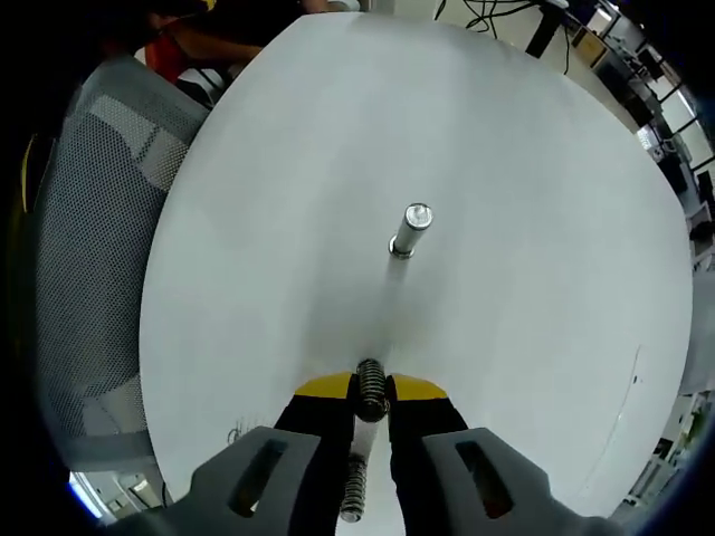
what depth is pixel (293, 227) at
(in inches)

6.0in

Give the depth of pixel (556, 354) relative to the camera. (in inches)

5.4in

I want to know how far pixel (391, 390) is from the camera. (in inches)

3.7in

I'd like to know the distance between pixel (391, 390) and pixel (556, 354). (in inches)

5.9in

